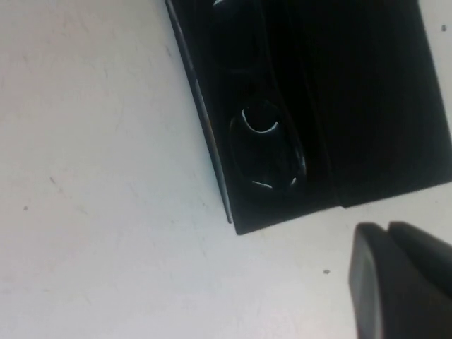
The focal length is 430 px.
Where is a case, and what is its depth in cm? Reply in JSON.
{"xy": [366, 105], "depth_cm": 23.3}
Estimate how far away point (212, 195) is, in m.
0.28
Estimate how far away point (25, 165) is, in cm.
26.9
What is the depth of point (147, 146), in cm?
27.2
